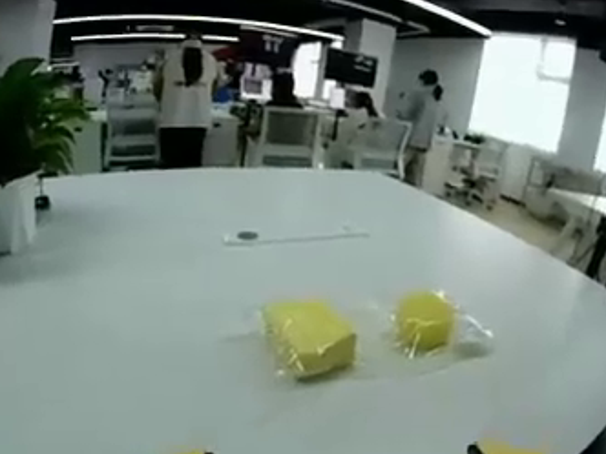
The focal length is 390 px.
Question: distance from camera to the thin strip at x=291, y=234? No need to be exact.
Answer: 0.7 m

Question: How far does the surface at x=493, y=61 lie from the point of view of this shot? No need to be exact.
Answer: 5.1 m

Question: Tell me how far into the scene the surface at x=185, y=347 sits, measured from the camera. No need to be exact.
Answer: 0.4 m

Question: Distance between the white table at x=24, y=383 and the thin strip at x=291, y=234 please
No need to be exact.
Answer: 0.5 m

